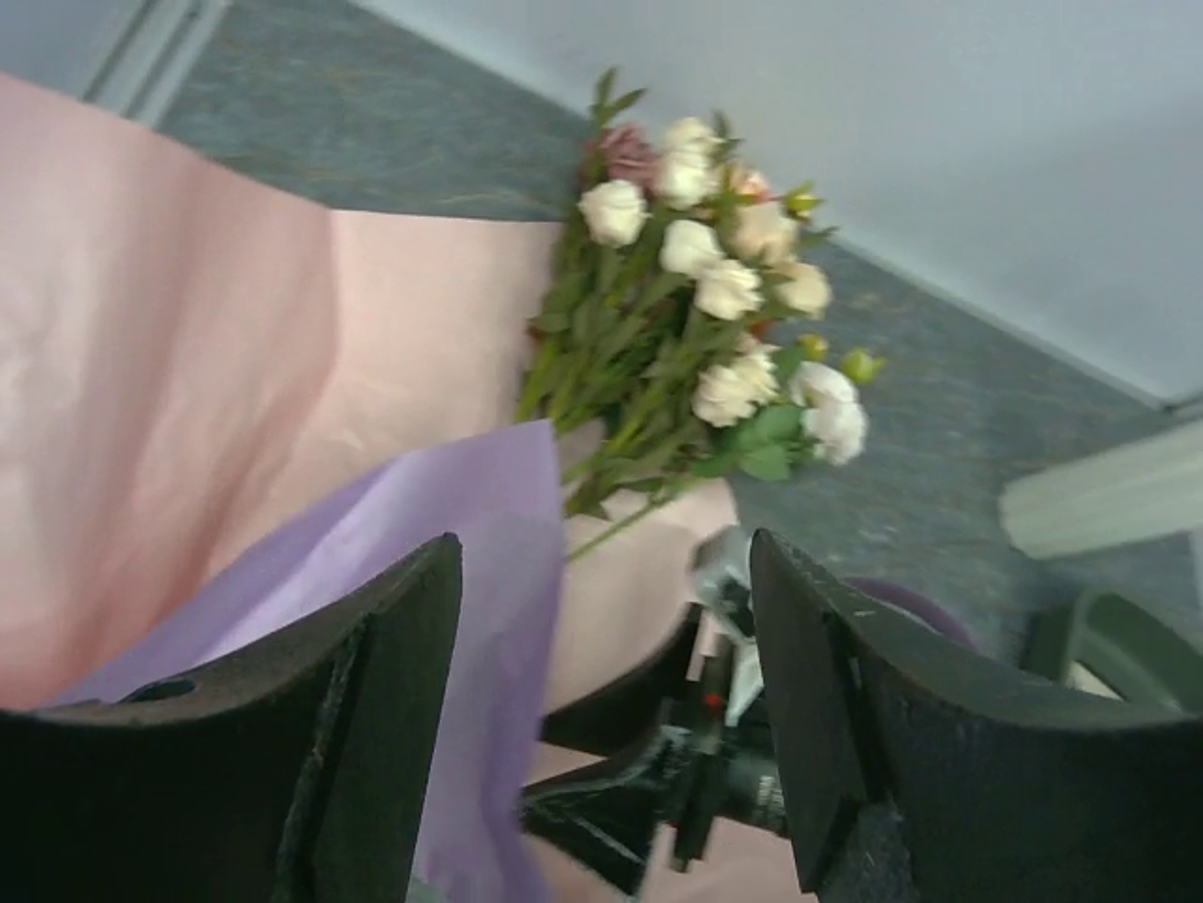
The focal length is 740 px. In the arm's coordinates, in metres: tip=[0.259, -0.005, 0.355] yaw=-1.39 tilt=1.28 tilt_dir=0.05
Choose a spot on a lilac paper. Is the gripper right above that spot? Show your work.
Lilac paper: at (390, 518)
Going straight down, the gripper lands at: (378, 678)
Gap right in the picture ≈ -0.010 m
Gap up in the picture ≈ 0.084 m
Picture right, in the arm's axes = (cos(yaw), sin(yaw)) = (cos(-1.39), sin(-1.39)) = (0.180, -0.984)
Picture up, in the arm's axes = (-sin(yaw), cos(yaw)) = (0.984, 0.180)
Move = gap right × picture right + gap up × picture up = -0.010 × (0.180, -0.984) + 0.084 × (0.984, 0.180) = (0.081, 0.025) m
Goal = tip + move = (0.259, -0.005) + (0.081, 0.025) = (0.340, 0.020) m
Length of the move = √(0.081² + 0.025²) = 0.085 m
Lined up (within 0.02 m)? 0.085 ≥ 0.02, so no
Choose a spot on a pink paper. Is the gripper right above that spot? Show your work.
Pink paper: at (222, 347)
Going straight down, the gripper lands at: (378, 678)
Gap right in the picture ≈ -0.118 m
Gap up in the picture ≈ 0.195 m
Picture right, in the arm's axes = (cos(yaw), sin(yaw)) = (cos(-1.39), sin(-1.39)) = (0.180, -0.984)
Picture up, in the arm's axes = (-sin(yaw), cos(yaw)) = (0.984, 0.180)
Move = gap right × picture right + gap up × picture up = -0.118 × (0.180, -0.984) + 0.195 × (0.984, 0.180) = (0.171, 0.151) m
Goal = tip + move = (0.259, -0.005) + (0.171, 0.151) = (0.430, 0.146) m
Length of the move = √(0.171² + 0.151²) = 0.228 m
Lined up (within 0.02 m)? 0.228 ≥ 0.02, so no
